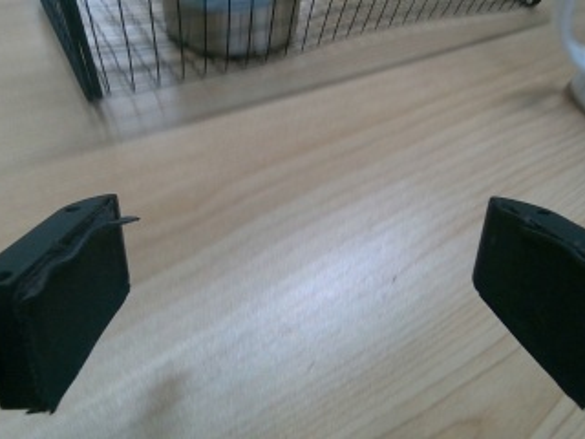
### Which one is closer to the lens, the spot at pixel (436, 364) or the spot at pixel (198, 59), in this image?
the spot at pixel (436, 364)

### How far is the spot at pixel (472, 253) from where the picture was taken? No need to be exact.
about 18 cm

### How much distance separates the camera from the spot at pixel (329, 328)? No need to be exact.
about 15 cm

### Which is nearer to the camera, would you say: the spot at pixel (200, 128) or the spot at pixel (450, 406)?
the spot at pixel (450, 406)

